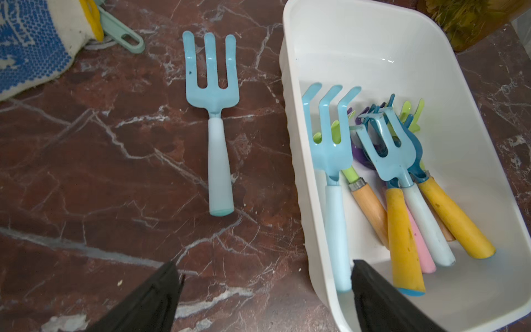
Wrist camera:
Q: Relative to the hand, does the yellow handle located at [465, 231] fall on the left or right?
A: Looks like right.
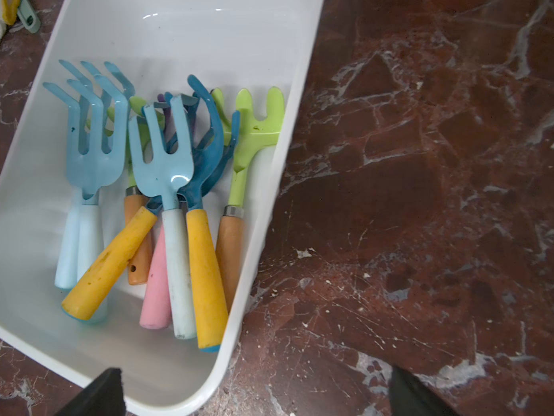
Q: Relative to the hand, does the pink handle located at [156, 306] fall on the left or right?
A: Looks like left.
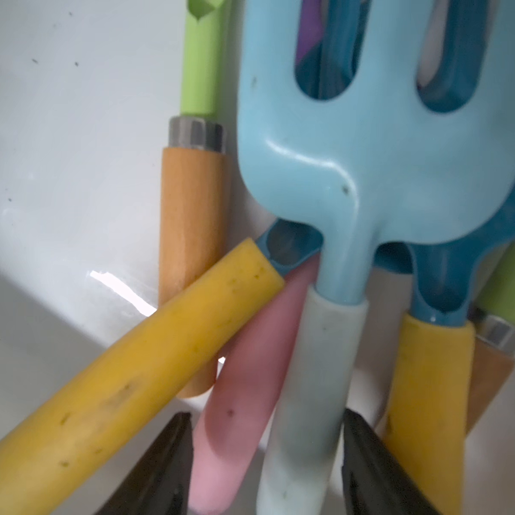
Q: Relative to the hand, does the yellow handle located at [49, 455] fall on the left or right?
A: Looks like left.
